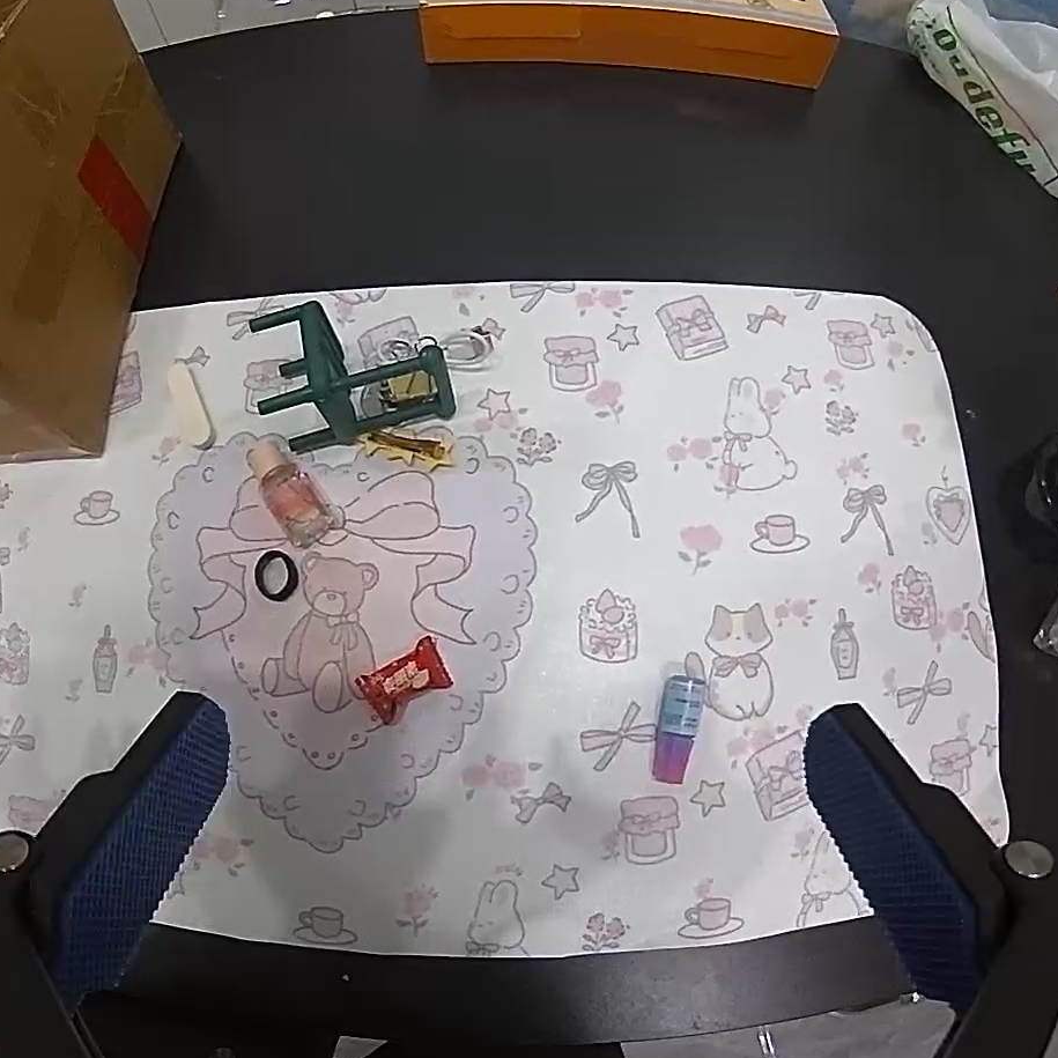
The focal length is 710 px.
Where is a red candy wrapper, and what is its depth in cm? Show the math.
Location: (409, 675)
Edges: (368, 703), (440, 660)
Size in pixels = sqrt((440 - 368)^2 + (703 - 660)^2) = 84 px
Actual size: about 4.5 cm
Depth = focal length * actual size / size in pixels = 710 * 4.5 / 84 = 38.0 cm
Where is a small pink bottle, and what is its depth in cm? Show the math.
Location: (288, 493)
Edges: (255, 442), (319, 539)
Size in pixels = sqrt((319 - 255)^2 + (539 - 442)^2) = 116 px
Actual size: about 6.6 cm
Depth = focal length * actual size / size in pixels = 710 * 6.6 / 116 = 40.4 cm
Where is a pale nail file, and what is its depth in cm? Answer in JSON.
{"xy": [185, 393], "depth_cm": 41.1}
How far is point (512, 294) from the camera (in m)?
0.44
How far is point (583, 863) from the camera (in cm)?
34.1
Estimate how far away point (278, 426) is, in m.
0.41
